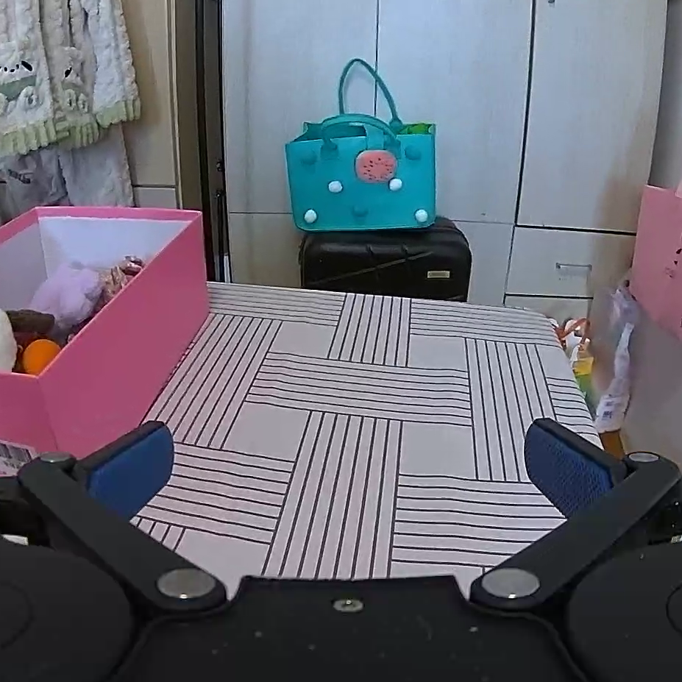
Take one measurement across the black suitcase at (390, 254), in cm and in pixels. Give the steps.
True size ≈ 33.6 cm
Edges: (300, 247), (470, 261)
Size in the image = √((470 - 300)² + (261 - 247)²) = 171 px
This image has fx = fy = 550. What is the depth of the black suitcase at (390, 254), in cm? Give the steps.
Depth = focal length × true size / size in the image = 550 × 33.6 / 171 = 108.1 cm
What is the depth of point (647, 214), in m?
1.004
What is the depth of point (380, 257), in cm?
105.5
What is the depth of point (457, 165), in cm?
118.2
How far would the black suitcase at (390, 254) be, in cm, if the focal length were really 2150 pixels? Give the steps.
Depth = focal length × true size / size in the image = 2150 × 33.6 / 171 = 422.5 cm
